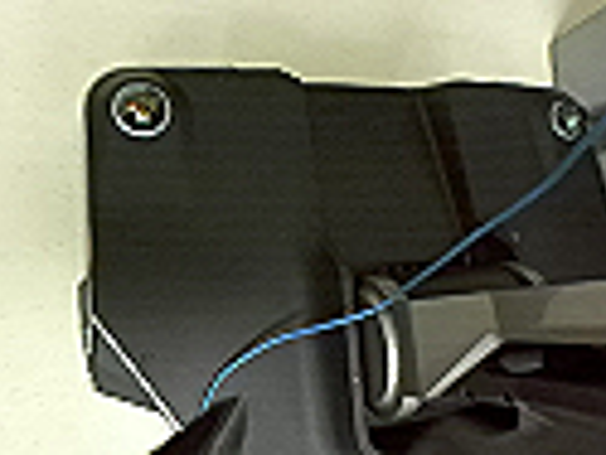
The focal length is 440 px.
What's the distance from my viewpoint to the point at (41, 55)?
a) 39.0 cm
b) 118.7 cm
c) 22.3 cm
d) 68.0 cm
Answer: d
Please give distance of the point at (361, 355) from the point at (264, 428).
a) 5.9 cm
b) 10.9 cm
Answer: b
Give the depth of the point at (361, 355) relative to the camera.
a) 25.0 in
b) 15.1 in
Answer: b
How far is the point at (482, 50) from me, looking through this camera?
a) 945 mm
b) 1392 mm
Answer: a
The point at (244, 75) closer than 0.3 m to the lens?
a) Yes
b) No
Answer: b
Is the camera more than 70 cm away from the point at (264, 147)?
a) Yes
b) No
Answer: b
